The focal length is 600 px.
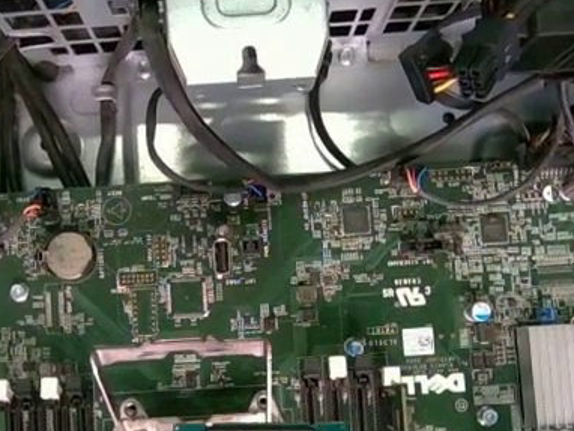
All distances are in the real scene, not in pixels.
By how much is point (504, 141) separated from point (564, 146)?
2.6cm

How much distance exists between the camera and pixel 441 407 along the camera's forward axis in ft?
0.817

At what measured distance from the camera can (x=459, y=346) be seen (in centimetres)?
25.4

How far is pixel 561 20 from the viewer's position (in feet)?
0.653

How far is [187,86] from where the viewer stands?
7.17 inches

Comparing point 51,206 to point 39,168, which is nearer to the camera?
point 51,206

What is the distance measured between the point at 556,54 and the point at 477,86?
0.154ft

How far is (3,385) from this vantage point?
8.63 inches

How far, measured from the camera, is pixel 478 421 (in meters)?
0.249

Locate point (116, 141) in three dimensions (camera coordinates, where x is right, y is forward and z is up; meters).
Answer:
(-0.079, 0.273, 0.034)

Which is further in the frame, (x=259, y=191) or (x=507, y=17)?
(x=259, y=191)

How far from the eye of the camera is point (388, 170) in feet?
0.853

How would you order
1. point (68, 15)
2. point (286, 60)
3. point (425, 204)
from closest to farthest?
point (286, 60), point (68, 15), point (425, 204)

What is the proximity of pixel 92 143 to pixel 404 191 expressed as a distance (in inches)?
5.64

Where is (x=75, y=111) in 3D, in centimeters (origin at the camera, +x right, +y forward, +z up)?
(-9.9, 27.6, 4.9)

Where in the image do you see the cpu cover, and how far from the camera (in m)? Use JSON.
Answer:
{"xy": [179, 355], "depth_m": 0.244}

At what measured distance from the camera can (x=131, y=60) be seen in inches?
10.73

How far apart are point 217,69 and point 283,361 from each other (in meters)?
0.125
